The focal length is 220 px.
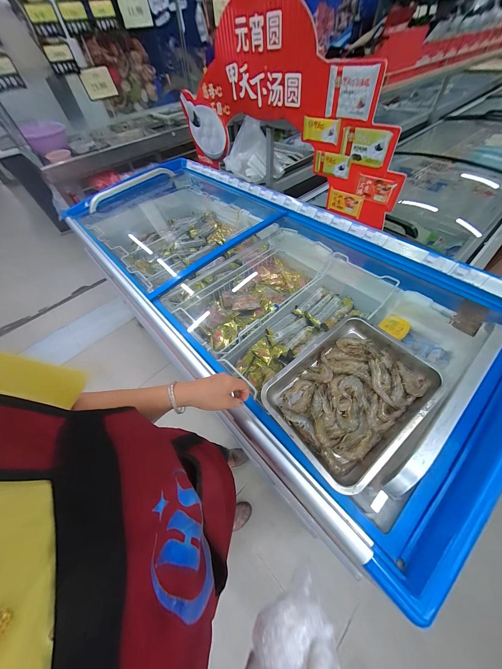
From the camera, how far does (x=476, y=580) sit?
4.174 feet

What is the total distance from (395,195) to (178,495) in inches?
41.23

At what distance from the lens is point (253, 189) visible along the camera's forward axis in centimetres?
121.7

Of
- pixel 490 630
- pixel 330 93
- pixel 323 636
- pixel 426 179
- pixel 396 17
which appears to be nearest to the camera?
pixel 323 636

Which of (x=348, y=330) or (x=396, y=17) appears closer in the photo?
(x=348, y=330)

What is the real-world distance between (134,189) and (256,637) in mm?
1806

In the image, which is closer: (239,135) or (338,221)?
(338,221)

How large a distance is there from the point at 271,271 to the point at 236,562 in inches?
58.42

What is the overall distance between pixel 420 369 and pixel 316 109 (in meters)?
1.252

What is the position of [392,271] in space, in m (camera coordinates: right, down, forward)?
(0.551, -0.244, 0.845)

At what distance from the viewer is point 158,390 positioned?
0.398m

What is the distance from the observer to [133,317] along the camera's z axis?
1.953m

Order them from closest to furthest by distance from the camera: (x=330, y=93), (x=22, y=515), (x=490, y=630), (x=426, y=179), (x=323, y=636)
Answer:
(x=22, y=515) → (x=323, y=636) → (x=330, y=93) → (x=490, y=630) → (x=426, y=179)

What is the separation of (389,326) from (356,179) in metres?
0.577

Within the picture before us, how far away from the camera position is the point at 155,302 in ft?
2.713

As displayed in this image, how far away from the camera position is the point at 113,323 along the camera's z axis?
196.0cm

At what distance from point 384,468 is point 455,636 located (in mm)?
1779

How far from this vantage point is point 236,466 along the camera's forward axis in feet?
3.932

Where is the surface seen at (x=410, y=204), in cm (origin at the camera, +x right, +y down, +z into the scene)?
(137.9, -112.5, 188.1)

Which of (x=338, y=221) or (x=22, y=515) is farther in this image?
(x=338, y=221)

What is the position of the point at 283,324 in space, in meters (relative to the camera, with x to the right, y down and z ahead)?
(0.144, -0.043, 0.953)

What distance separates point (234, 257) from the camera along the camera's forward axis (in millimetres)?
1030

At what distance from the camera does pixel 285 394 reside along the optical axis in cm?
55.1
